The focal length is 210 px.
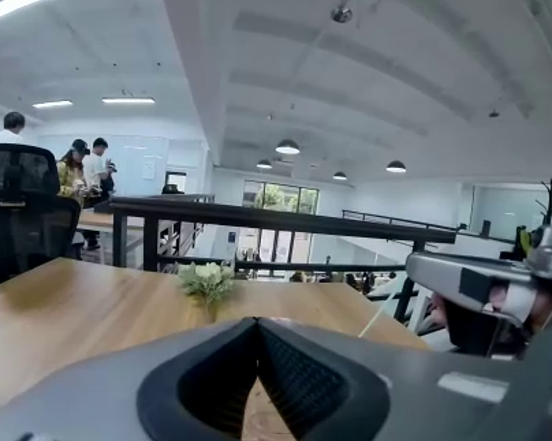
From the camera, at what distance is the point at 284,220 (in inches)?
34.58

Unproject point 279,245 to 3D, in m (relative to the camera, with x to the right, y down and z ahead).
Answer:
(0.145, 1.023, 8.514)

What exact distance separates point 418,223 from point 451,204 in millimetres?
1014

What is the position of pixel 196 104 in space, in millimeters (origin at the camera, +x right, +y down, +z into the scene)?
(-994, -1482, 2293)

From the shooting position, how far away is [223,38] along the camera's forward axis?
102.29 inches

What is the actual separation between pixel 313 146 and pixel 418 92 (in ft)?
12.162

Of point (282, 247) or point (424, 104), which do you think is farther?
point (282, 247)

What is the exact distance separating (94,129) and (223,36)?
4217mm

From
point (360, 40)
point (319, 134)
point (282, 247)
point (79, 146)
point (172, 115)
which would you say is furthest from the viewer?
point (282, 247)

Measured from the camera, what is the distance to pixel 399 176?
19.092 feet

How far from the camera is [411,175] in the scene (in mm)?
5331

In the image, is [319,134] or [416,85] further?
[319,134]

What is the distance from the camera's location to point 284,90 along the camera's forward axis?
3.997m

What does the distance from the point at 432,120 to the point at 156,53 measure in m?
6.230

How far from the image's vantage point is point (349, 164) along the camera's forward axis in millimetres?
7017

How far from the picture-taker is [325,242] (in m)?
8.538

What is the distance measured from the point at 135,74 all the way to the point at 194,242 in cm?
403.6

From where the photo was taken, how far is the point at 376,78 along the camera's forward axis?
323.0cm

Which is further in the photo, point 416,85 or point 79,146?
point 416,85

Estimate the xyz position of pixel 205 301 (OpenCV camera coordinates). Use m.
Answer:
(-0.209, 0.243, 0.573)

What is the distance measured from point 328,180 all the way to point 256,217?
22.320 ft

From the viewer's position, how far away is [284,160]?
22.659 ft

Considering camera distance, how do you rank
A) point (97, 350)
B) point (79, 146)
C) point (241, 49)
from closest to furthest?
point (97, 350) → point (79, 146) → point (241, 49)
